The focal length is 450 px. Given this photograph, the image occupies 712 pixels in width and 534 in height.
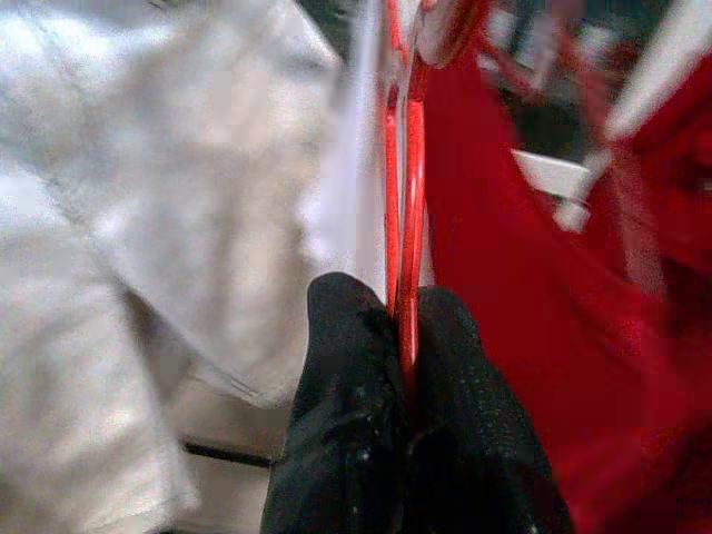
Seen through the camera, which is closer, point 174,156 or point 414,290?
point 414,290

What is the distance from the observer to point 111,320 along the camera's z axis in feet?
0.944

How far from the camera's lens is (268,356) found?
1.227 ft

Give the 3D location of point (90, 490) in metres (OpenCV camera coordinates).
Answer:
(-0.173, 0.149, 0.290)

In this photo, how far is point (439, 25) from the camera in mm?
63

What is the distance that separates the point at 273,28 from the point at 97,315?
0.236 meters

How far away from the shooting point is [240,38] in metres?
0.320

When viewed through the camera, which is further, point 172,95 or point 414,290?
point 172,95

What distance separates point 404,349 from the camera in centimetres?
7.2

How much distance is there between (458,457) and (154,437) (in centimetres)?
30.9

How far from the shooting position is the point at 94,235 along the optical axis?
266 millimetres

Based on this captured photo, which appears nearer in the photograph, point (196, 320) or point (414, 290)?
point (414, 290)

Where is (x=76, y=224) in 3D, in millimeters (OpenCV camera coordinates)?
(-164, -21, 260)

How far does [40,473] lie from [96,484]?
0.034 metres

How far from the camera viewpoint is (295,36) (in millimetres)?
339

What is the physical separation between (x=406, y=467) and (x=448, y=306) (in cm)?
2.8

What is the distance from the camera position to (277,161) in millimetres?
357

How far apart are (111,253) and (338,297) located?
0.796 feet

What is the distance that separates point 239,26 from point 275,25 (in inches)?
1.10

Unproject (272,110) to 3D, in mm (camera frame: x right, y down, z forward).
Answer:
(-65, -117, 348)

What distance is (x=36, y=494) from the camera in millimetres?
274
